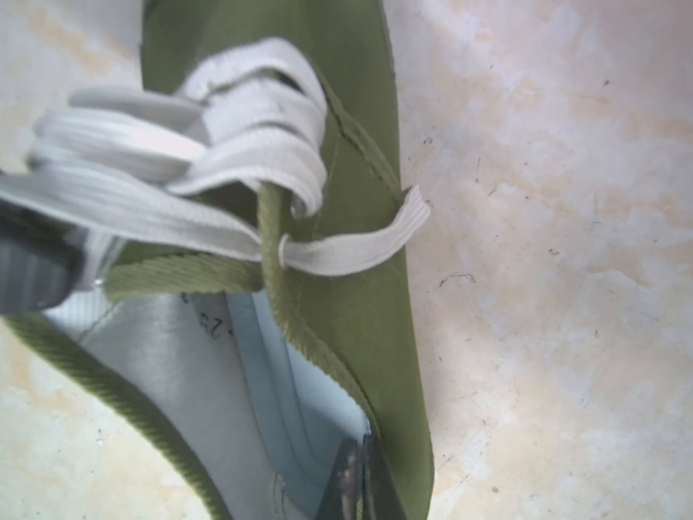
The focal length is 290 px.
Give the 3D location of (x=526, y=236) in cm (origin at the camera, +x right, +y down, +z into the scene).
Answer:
(8.2, -1.0, 12.9)

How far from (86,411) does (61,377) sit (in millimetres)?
24

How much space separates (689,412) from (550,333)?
69mm

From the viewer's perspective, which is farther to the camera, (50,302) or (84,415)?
(84,415)

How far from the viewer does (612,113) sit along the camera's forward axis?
119 mm

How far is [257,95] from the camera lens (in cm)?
6.6

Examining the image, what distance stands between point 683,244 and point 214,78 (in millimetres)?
183

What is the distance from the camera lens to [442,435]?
14.3 centimetres

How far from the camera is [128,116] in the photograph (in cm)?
6.5

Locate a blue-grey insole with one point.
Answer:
(275, 359)

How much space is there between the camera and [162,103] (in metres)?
0.07

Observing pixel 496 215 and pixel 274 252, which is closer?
pixel 274 252

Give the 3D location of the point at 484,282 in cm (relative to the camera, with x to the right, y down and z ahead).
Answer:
(6.5, 1.0, 13.3)

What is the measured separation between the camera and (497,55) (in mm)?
125

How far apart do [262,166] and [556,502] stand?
0.634 feet

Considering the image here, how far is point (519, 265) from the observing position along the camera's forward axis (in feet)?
0.43

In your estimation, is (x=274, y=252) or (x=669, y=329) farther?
(x=669, y=329)

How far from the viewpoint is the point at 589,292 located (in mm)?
126
